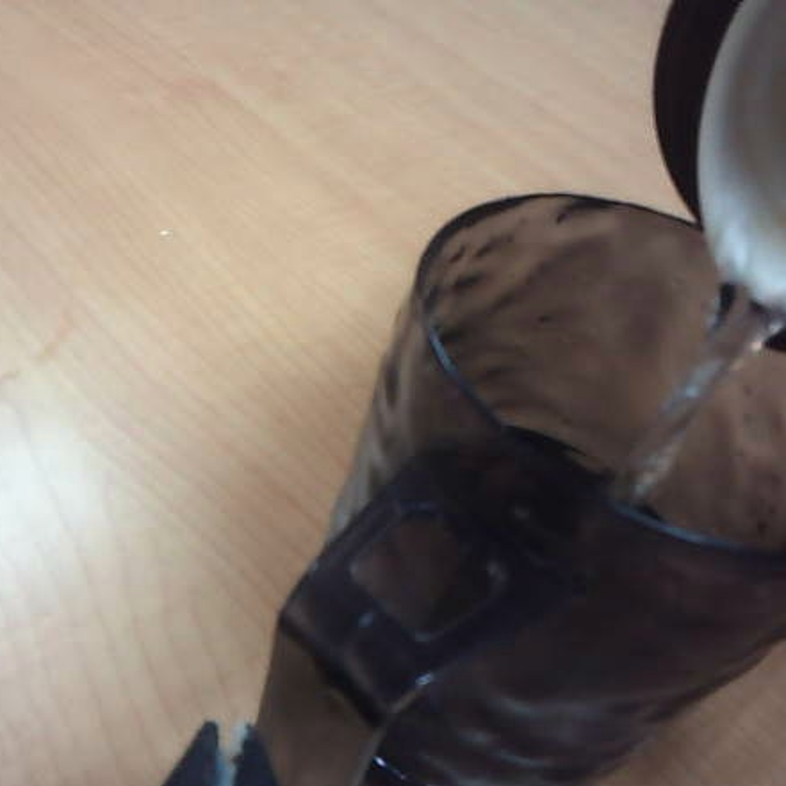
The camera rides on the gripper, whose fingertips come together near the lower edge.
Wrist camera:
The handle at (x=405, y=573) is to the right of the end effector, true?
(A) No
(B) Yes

(B)

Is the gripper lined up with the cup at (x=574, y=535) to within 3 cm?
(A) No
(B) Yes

(A)

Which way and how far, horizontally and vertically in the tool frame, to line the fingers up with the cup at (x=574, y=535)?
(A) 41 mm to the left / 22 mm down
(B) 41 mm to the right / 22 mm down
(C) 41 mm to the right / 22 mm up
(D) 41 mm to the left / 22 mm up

(C)

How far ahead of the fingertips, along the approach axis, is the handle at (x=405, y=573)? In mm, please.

12 mm

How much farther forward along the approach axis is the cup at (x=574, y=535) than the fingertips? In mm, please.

13 mm

